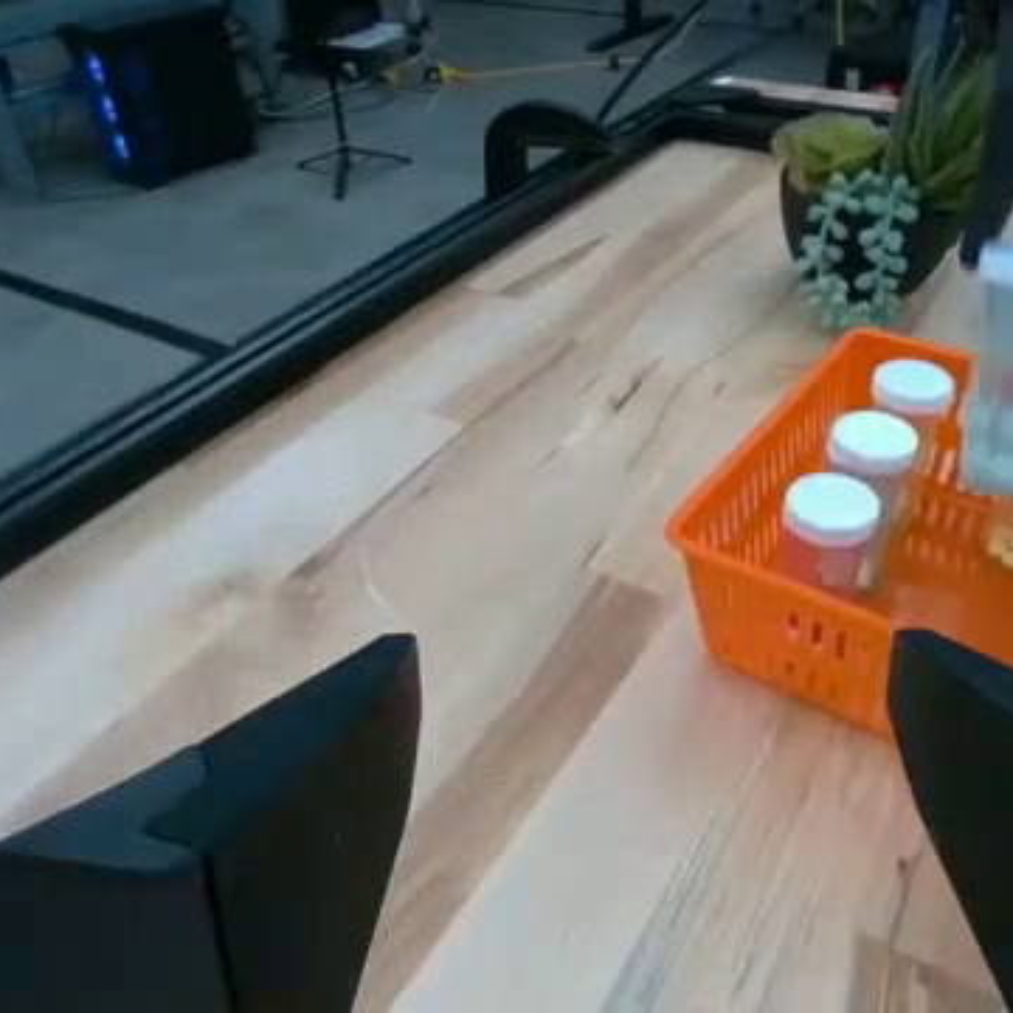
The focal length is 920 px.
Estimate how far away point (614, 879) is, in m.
0.24
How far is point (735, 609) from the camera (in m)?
0.27
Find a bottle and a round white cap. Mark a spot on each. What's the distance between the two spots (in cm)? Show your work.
Bottle: pixel (834, 505), depth ≈ 25.8 cm
Round white cap: pixel (870, 434), depth ≈ 28.4 cm
Difference in the image plane ≈ 2.9 cm
Depth difference = 28.4 − 25.8 = 2.6 cm
Total distance = √(difference in the image plane² + depth difference²) = √(2.9² + 2.6²) = 3.9 cm
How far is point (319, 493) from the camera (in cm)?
37.5
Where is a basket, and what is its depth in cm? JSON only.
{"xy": [803, 637], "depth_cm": 25.5}
